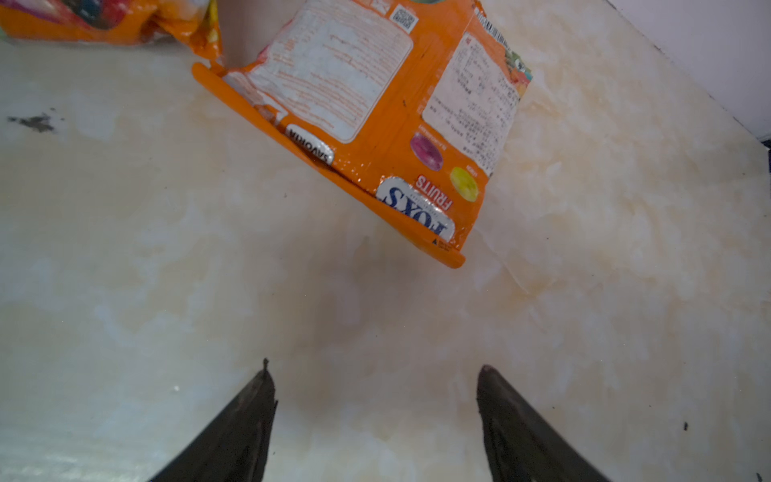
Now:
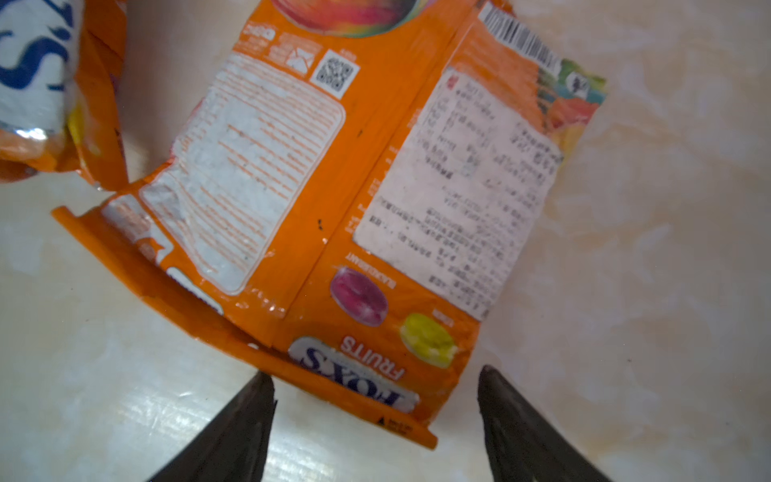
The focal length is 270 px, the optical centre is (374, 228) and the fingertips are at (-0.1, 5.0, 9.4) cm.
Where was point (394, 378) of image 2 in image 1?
[444, 209]
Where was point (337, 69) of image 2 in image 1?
[406, 16]
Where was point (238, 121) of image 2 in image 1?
[339, 34]
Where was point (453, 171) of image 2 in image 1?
[472, 90]
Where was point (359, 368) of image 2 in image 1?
[423, 202]
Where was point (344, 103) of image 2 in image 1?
[411, 37]
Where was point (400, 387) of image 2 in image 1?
[447, 216]
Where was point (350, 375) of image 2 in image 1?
[416, 209]
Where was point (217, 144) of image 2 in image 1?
[322, 46]
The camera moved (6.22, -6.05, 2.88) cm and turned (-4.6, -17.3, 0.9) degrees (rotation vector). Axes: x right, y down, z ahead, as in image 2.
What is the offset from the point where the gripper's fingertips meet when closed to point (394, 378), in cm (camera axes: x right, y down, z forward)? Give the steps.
In image 1: (444, 209)
Lens distortion: small
Corrected for the turn = (444, 209) rotated by (4.6, 17.3, -0.9) degrees = (542, 181)
Disparity in y = 181 - 378 = -197 px
Pixels from centre = 181 - 228 = -47 px
Depth = (focal length * move down - pixels from centre * move ahead) / disparity = (270 * (-6.05) - (-47) * 2.88) / (-197) = (-1633.5 - (-135.36)) / (-197) = -1498.14 / (-197) = 7.6 cm
Right of the camera: about 0.6 cm
Down from the camera: about 4.0 cm
From the fingertips = (right, down, depth) - fingertips = (0.6, 4.0, 7.6) - (-0.1, 5.0, 9.4) = (0.7, -1.0, -1.8) cm
Between the fingers? maybe
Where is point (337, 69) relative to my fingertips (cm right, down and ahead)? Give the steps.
In image 1: (406, 16)
Lens distortion: small
Corrected for the turn = (406, 16) rotated by (4.6, 17.3, -0.9) degrees = (496, -45)
Disparity in x = 496 - 337 = 159 px
Pixels from centre = 496 - 374 = 122 px
Depth = (focal length * move right - pixels from centre * move ahead) / disparity = (270 * 6.22 - 122 * 2.88) / 159 = (1679.4 - 351.36) / 159 = 1328.04 / 159 = 8.4 cm
Right of the camera: about -1.1 cm
Down from the camera: about -4.6 cm
From the fingertips = (right, down, depth) - fingertips = (-1.1, -4.6, 8.4) - (-0.1, 5.0, 9.4) = (-1.0, -9.6, -1.0) cm
Between the fingers? no
